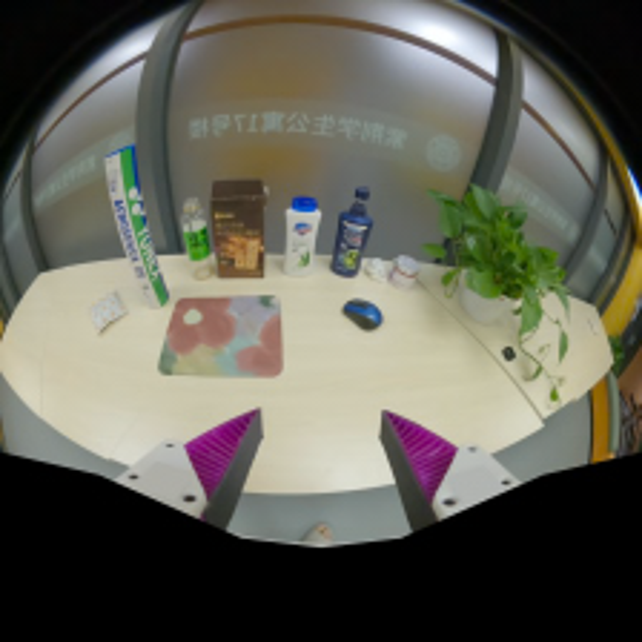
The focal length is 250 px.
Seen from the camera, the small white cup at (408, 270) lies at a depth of 61.0 cm.
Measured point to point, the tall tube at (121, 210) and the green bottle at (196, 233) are 20.1 cm apart.
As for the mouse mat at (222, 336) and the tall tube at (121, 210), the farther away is the mouse mat.
